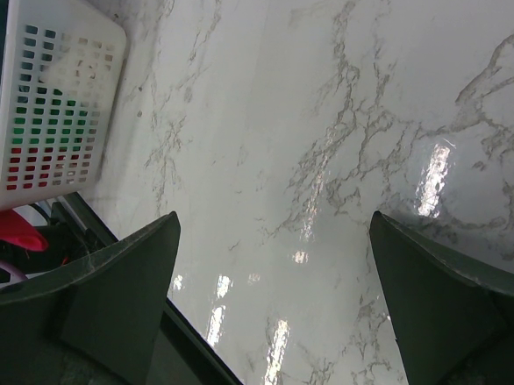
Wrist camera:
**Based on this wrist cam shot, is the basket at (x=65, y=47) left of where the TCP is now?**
Yes.

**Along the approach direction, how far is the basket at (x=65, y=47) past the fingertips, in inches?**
8.2

